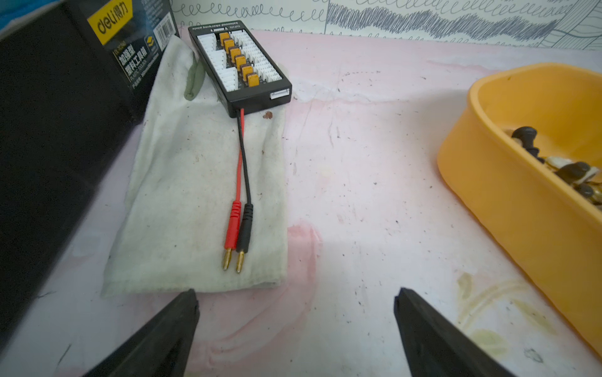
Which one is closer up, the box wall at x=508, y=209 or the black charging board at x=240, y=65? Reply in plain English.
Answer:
Between the box wall at x=508, y=209 and the black charging board at x=240, y=65, the one that comes first in depth is the box wall.
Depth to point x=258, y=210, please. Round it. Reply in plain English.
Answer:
The distance from the camera to point x=258, y=210 is 16 centimetres.
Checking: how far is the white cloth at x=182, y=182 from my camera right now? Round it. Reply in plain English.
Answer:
Measured from the camera, the white cloth at x=182, y=182 is 15 centimetres away.
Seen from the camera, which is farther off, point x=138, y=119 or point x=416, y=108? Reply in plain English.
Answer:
Depth comparison of point x=138, y=119 and point x=416, y=108: the farther is point x=416, y=108.
